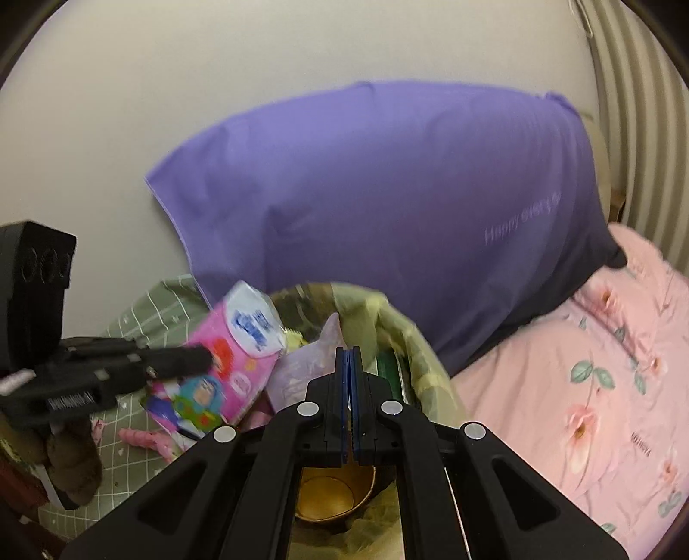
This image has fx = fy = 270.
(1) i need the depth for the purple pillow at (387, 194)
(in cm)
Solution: Approximately 31.7 centimetres
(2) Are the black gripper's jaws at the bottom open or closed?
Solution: Closed
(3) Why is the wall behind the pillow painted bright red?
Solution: The wall isn't red; it's a plain whitish colour.
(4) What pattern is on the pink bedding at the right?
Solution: Flowers with green leaves
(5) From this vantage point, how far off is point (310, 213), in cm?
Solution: Approximately 29.5 centimetres
